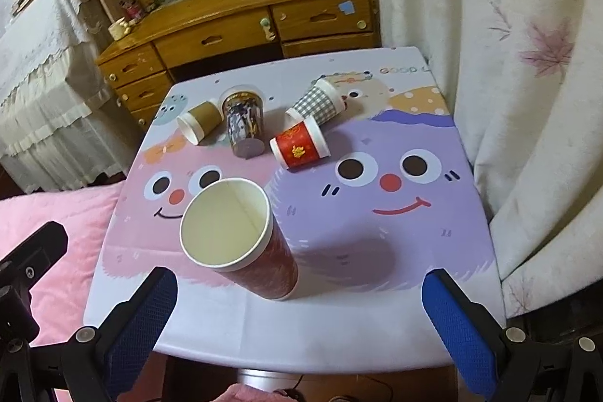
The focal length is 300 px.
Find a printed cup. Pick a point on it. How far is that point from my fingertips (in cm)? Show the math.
Where the fingertips would meet: at (301, 272), depth ≈ 12.9 cm
Printed cup: at (301, 144), depth ≈ 42.1 cm
Ahead = object depth - fingertip depth = 42.1 - 12.9 = 29.2 cm
Right of the fingertips ≈ 0.4 cm
Down from the fingertips ≈ -10.3 cm
Total distance = √(ahead² + right² + down²) = √(29.2² + 0.4² + (-10.3)²) = 31.0 cm
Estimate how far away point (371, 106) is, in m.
0.493
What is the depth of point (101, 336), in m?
0.060
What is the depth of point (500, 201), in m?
0.335
